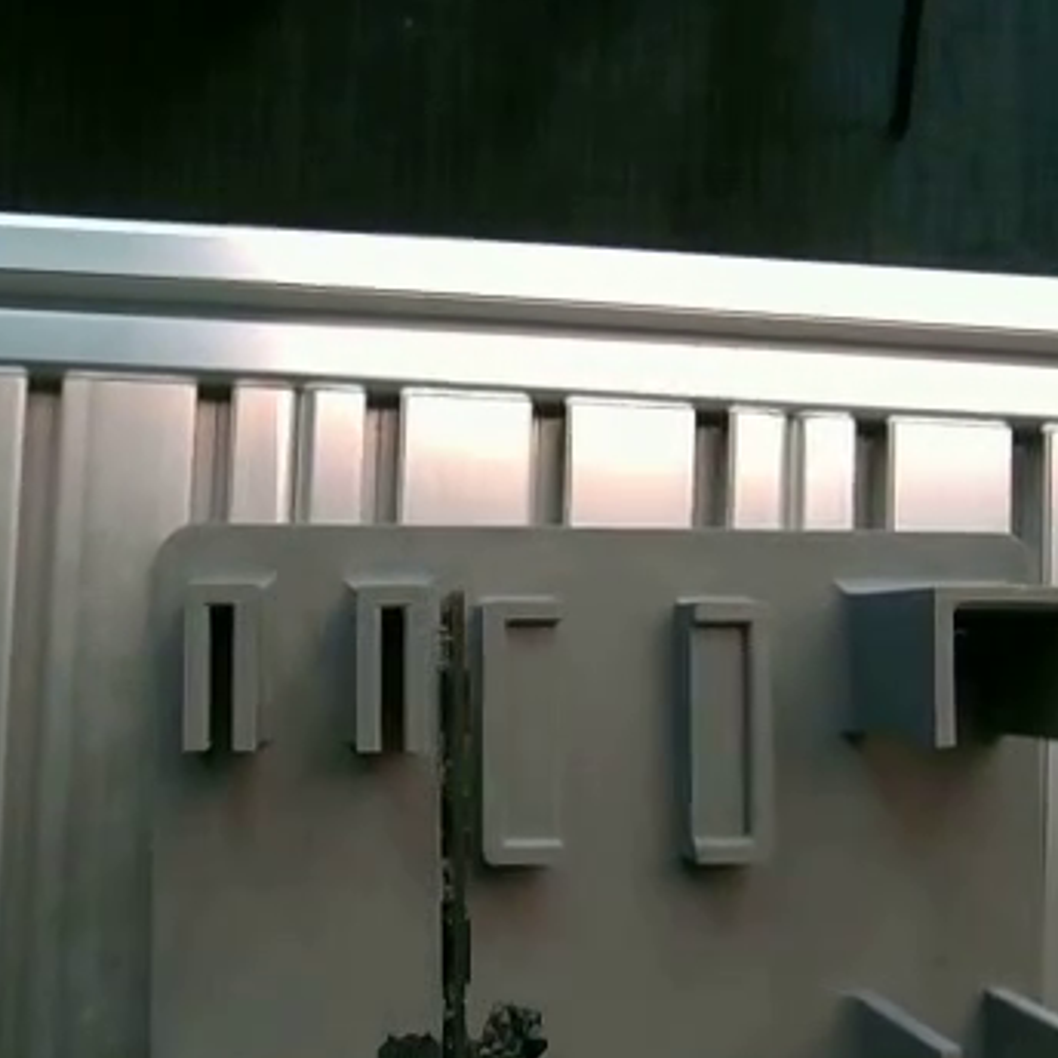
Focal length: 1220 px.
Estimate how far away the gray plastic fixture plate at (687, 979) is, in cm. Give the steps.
Physical size ≈ 20.7 cm
Edges: (155, 848), (1041, 848)
Size in pixels = 1041 - 155 = 886 px
Depth = focal length · physical size / size in pixels = 1220 · 20.7 / 886 = 28.5 cm
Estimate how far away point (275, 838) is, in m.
0.28
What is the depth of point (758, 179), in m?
1.13
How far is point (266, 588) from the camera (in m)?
0.28
